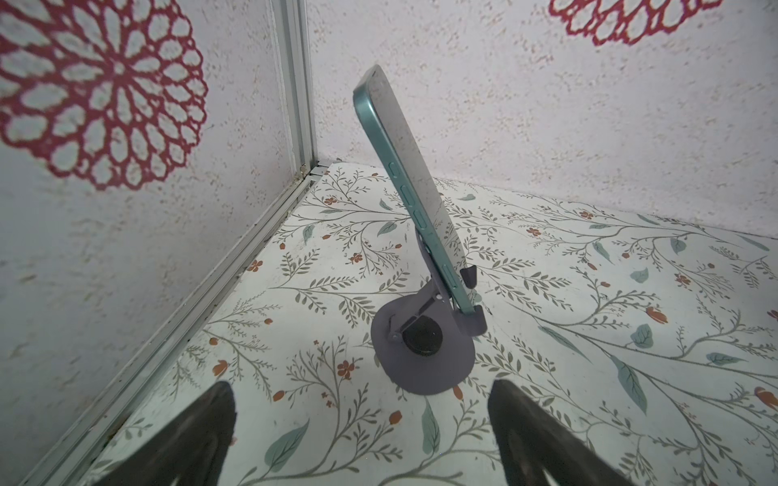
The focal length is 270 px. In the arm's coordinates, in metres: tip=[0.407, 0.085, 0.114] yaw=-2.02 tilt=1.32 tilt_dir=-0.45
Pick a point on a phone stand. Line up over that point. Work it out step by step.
Phone stand: pixel (422, 333)
Where the gripper would land: (363, 474)
Gap right in the picture ≈ 0.050 m
Gap up in the picture ≈ 0.087 m
Picture right, in the arm's axes = (cos(yaw), sin(yaw)) = (cos(-2.02), sin(-2.02)) = (-0.434, -0.901)
Picture up, in the arm's axes = (-sin(yaw), cos(yaw)) = (0.901, -0.434)
Move = gap right * picture right + gap up * picture up = 0.050 * (-0.434, -0.901) + 0.087 * (0.901, -0.434) = (0.057, -0.083) m
Goal = tip + move = (0.407, 0.085) + (0.057, -0.083) = (0.464, 0.002) m
Distance to move = sqrt(0.057^2 + (-0.083)^2) = 0.101 m
Lined up before moving (within 0.02 m)? 0.101 >= 0.02, so no
